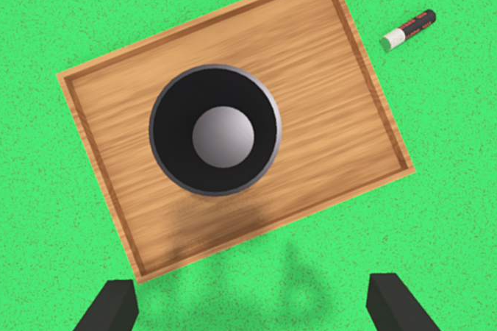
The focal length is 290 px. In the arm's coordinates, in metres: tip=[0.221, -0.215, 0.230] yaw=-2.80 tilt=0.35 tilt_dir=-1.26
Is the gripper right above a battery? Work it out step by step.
Battery: at (408, 29)
Where the gripper would land: (247, 206)
Gap right in the picture: about 0.153 m
Gap up in the picture: about 0.158 m
Picture right, in the arm's axes = (cos(yaw), sin(yaw)) = (cos(-2.80), sin(-2.80)) = (-0.942, -0.335)
Picture up, in the arm's axes = (-sin(yaw), cos(yaw)) = (0.335, -0.942)
Move = gap right * picture right + gap up * picture up = 0.153 * (-0.942, -0.335) + 0.158 * (0.335, -0.942) = (-0.091, -0.200) m
New position = tip + move = (0.221, -0.215) + (-0.091, -0.200) = (0.130, -0.415) m
Distance to move = sqrt((-0.091)^2 + (-0.200)^2) = 0.220 m
Lined up (within 0.02 m)? 0.220 >= 0.02, so no
